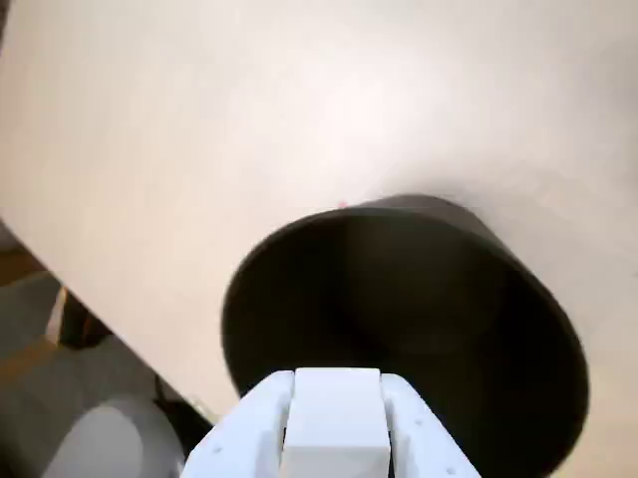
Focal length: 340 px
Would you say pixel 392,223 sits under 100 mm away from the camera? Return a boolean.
False
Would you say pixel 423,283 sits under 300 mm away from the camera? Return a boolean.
True
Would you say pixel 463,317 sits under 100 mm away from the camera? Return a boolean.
False
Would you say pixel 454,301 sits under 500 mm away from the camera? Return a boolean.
True
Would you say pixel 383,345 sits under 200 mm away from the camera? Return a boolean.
False
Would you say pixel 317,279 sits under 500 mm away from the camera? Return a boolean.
True
